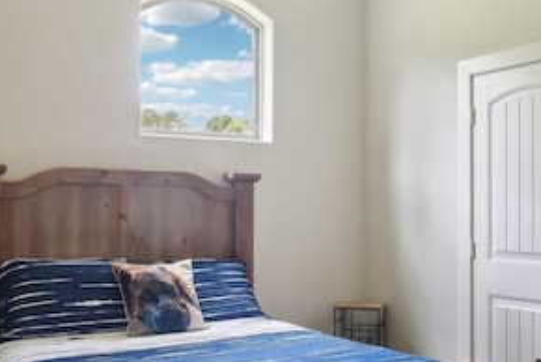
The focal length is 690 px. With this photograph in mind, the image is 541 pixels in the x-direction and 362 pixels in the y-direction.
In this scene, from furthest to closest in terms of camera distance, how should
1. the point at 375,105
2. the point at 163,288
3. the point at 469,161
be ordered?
the point at 375,105
the point at 469,161
the point at 163,288

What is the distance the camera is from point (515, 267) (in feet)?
11.6

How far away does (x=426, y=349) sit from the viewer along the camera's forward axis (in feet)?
13.3

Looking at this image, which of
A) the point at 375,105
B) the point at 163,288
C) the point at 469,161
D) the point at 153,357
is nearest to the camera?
the point at 153,357

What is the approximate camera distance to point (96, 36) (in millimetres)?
3567

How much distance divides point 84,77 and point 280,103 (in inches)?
48.3

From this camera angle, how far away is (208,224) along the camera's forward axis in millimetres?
3843

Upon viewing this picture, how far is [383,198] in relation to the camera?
14.5 feet

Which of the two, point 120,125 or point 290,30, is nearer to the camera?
point 120,125

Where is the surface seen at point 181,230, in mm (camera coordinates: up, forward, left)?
(-272, 3747, 489)

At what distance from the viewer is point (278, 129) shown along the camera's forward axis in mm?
4205

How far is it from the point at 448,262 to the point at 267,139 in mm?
1269

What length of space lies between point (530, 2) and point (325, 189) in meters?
1.58

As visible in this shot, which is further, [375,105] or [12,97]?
[375,105]

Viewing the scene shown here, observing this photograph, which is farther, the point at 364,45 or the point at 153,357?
the point at 364,45

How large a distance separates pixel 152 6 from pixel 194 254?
1.42 metres

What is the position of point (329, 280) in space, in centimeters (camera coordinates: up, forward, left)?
(-63, 436, -37)

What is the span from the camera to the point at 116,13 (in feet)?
11.9

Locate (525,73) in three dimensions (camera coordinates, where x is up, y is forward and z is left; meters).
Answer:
(0.53, 3.52, -1.25)

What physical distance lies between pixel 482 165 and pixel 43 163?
228cm

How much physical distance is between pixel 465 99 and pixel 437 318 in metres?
1.24

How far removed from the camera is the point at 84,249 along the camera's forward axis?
3.44 metres

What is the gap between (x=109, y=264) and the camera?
10.7ft
